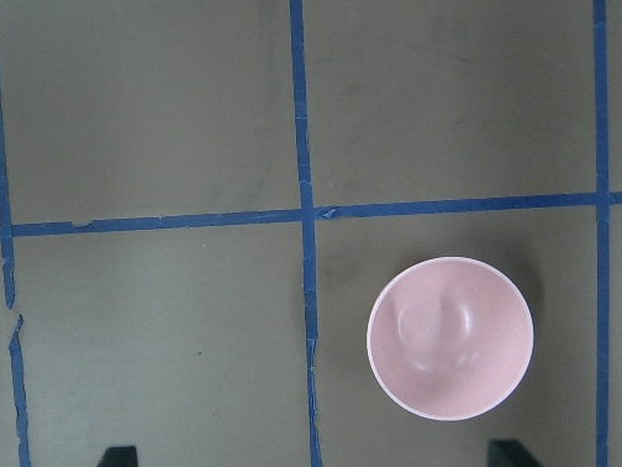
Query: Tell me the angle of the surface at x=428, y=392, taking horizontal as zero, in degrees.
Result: 72°
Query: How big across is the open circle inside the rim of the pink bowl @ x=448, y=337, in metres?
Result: 0.111 meters
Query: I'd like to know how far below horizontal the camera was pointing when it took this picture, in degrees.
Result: 85°
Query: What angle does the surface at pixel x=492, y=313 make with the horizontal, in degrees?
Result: 61°
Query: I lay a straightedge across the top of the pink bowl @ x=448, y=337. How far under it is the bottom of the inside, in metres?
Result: 0.052 meters
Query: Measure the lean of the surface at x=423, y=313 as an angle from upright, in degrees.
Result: 87°
